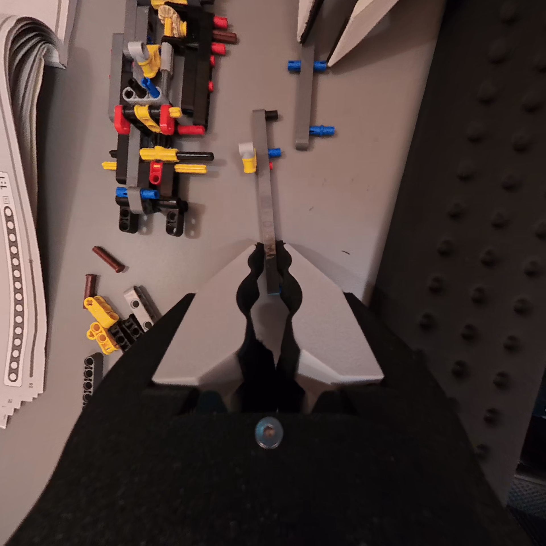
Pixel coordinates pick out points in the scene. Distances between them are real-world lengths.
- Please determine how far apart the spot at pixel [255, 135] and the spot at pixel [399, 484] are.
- Around 16.5 cm, point to point.
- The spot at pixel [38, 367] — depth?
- Approximately 16.0 cm.
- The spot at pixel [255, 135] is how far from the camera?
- 14.4 cm.
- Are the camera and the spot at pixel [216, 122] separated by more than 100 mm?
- yes
